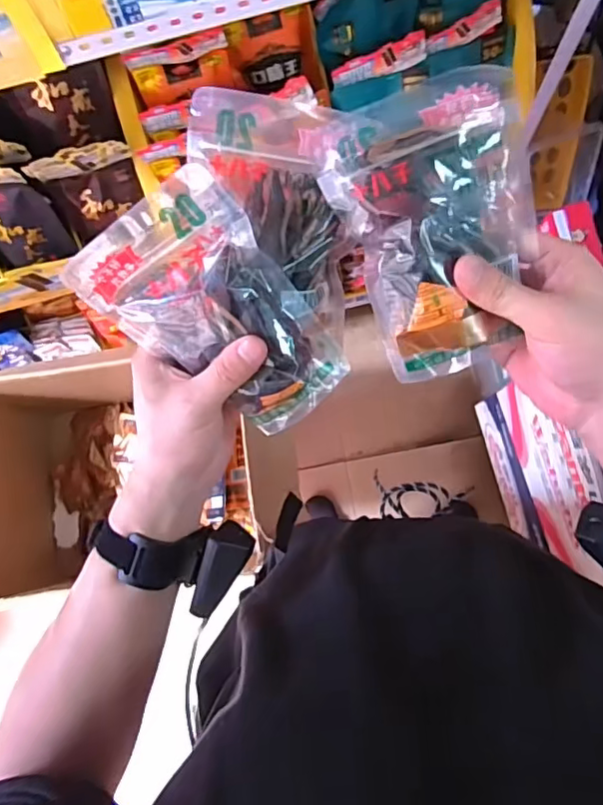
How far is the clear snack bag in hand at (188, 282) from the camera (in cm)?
35.2
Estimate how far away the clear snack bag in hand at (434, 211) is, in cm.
32.6
